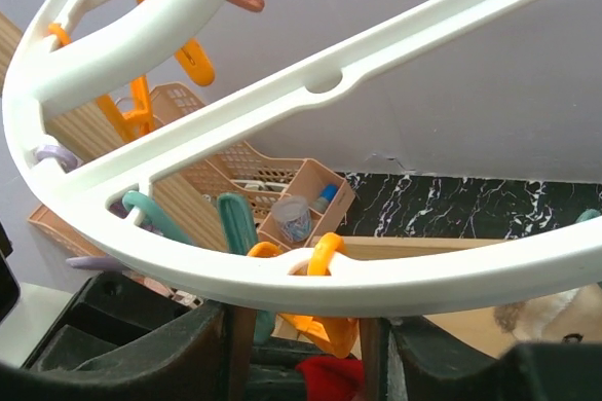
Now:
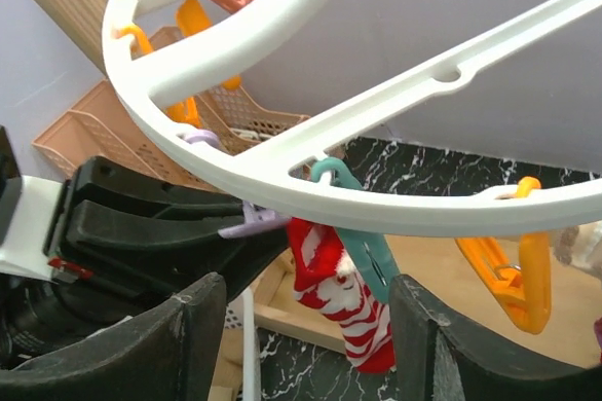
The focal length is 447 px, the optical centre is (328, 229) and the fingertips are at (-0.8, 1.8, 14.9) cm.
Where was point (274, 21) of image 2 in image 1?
[151, 24]
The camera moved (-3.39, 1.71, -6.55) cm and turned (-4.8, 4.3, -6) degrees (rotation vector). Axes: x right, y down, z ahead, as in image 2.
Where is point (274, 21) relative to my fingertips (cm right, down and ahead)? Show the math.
Match in image 1: (151, 24)
Lens distortion: small
Without the rotation = (151, 24) rotated by (4.8, -4.3, 6) degrees = (128, -52)
Shift in x = 128 − 274 = -146 px
Pixels from centre = 128 − 328 = -200 px
Depth = (focal length × move right − pixels from centre × move ahead) ÷ shift = (447 × (-3.39) − (-200) × (-6.55)) ÷ (-146) = (-1515.33 − 1310) ÷ (-146) = -2825.33 ÷ (-146) = 19.4 cm
Right of the camera = (x − centre x) × depth ÷ focal length = (274 − 328) × 19.4 ÷ 447 = -2.3 cm
Down from the camera = (y − centre y) × depth ÷ focal length = (21 − 229) × 19.4 ÷ 447 = -9.0 cm
Offset = (right, down, depth) − fingertips = (-2.3, -9.0, 19.4) − (-0.8, 1.8, 14.9) = (-1.5, -10.8, 4.5) cm
Between the fingers? no
